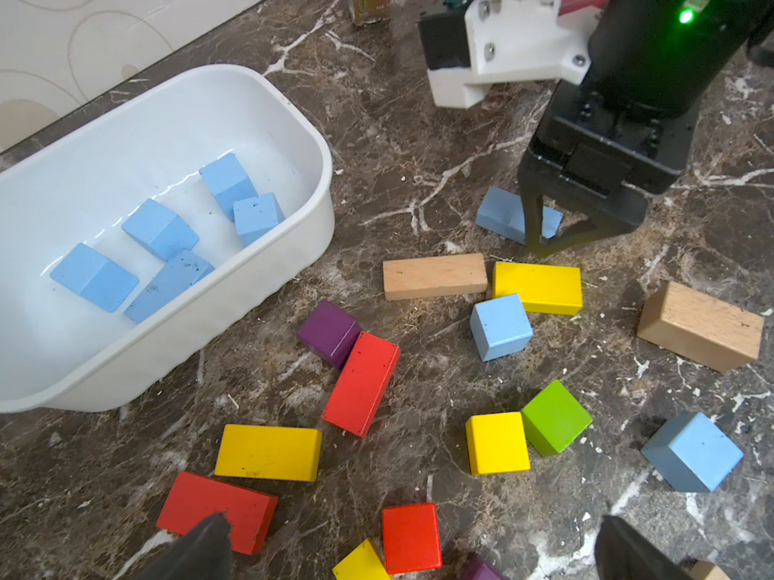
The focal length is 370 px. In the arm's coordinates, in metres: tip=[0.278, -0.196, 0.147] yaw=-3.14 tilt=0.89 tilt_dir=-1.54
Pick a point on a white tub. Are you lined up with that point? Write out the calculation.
White tub: pixel (211, 329)
Where the gripper would land if it went straight down: (421, 515)
Gap right in the image ≈ -0.141 m
Gap up in the image ≈ 0.105 m
Image right, in the arm's axes = (cos(yaw), sin(yaw)) = (cos(-3.14), sin(-3.14)) = (-1.000, -0.002)
Image up, in the arm's axes = (-sin(yaw), cos(yaw)) = (0.002, -1.000)
Move = gap right * image right + gap up * image up = -0.141 * (-1.000, -0.002) + 0.105 * (0.002, -1.000) = (0.141, -0.105) m
Goal = tip + move = (0.278, -0.196) + (0.141, -0.105) = (0.419, -0.301) m
Length of the move = sqrt(0.141^2 + (-0.105)^2) = 0.176 m
Lined up (within 0.02 m)? 0.176 >= 0.02, so no
